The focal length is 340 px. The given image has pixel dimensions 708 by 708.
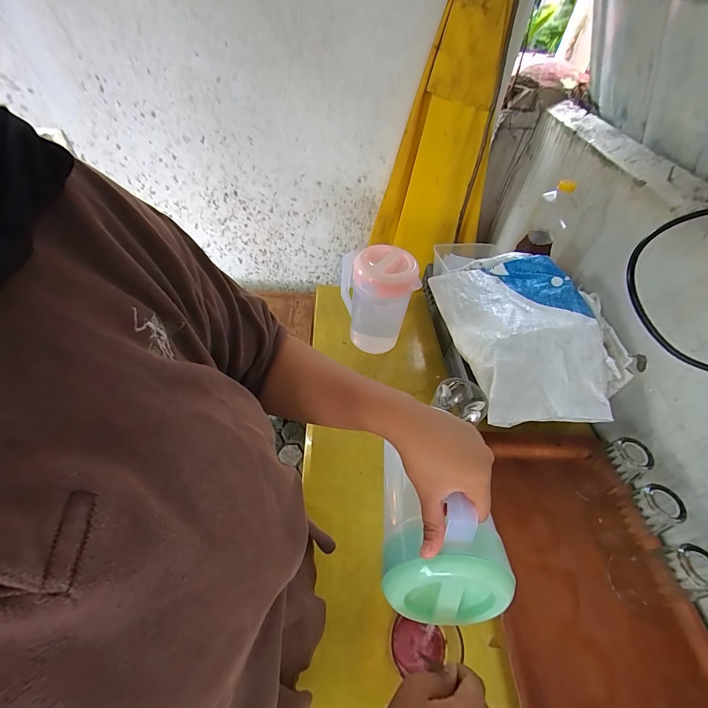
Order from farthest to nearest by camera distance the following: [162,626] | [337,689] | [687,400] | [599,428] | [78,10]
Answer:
[78,10]
[599,428]
[687,400]
[337,689]
[162,626]

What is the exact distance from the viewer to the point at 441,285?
2.428ft

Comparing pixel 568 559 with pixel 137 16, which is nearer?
pixel 568 559

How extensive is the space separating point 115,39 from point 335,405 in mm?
1058

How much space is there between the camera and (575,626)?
0.50 m

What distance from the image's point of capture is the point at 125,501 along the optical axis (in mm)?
149

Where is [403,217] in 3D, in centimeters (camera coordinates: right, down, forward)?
(16.3, -45.0, 113.1)

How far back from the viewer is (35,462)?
133 mm

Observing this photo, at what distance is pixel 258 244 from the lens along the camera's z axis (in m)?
1.27

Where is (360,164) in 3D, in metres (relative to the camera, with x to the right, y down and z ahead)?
(0.021, -0.578, 1.045)

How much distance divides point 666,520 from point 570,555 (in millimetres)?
146

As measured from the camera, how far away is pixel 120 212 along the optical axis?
0.685 ft

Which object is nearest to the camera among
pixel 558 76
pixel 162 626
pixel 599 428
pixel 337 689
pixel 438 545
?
pixel 162 626

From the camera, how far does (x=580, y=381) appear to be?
0.61 meters

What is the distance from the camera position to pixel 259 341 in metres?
0.35

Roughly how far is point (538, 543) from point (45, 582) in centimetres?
64.7

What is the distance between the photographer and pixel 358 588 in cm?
50.7

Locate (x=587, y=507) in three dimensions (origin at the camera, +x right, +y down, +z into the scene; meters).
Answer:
(0.410, 0.270, 0.602)

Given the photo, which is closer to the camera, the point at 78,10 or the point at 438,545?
the point at 438,545

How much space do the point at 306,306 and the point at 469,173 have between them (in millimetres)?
684

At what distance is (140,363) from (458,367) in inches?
25.04

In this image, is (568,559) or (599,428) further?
(599,428)

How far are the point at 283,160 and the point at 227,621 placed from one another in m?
1.12
